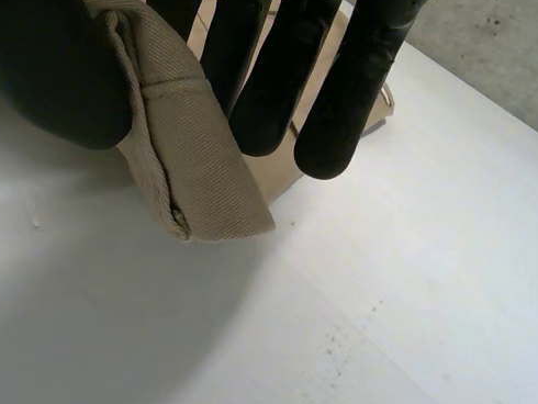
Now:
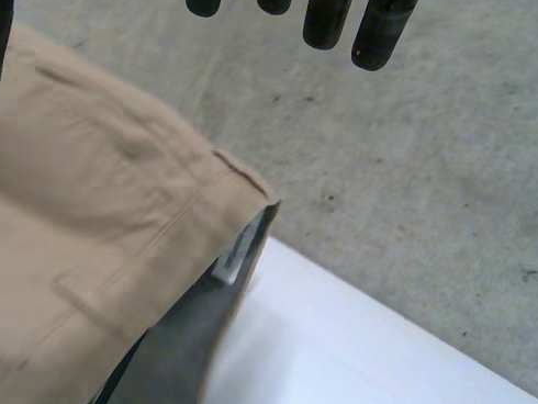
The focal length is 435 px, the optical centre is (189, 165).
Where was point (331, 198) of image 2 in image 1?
[496, 22]
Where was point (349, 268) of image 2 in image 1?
[496, 88]
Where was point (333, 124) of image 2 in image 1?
out of view
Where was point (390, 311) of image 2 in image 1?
[526, 125]
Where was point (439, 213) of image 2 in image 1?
out of view
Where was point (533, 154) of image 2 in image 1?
out of view
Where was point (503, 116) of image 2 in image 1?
out of view
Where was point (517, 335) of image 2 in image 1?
out of view
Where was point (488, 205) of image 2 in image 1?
out of view
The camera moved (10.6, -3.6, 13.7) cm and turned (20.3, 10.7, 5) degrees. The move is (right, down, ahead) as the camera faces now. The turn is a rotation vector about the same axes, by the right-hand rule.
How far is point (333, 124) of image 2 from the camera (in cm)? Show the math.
Same point in image 1: out of view, so can't triangulate
Estimated depth ≈ 50.0 cm
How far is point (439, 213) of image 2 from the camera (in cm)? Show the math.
Same point in image 1: out of view, so can't triangulate
Estimated depth ≈ 45.9 cm
